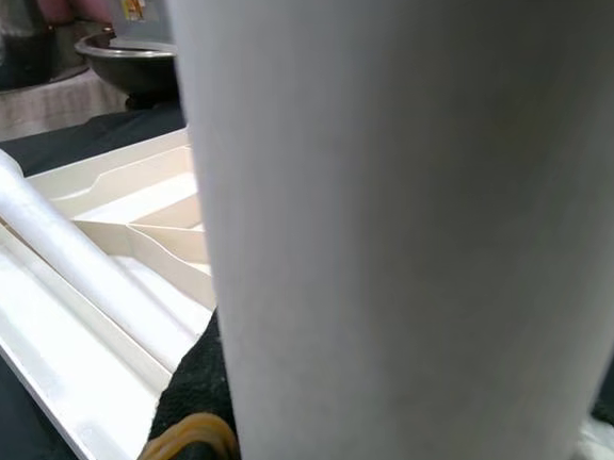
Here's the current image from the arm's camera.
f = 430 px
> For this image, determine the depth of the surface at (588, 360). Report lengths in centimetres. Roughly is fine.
6 cm
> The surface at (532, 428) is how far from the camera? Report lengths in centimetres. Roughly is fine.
6 cm
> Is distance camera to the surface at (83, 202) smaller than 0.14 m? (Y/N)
N
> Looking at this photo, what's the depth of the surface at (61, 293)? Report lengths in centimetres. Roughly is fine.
25 cm
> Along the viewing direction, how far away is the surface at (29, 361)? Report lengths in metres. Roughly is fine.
0.22 m
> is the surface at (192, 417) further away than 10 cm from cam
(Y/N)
N
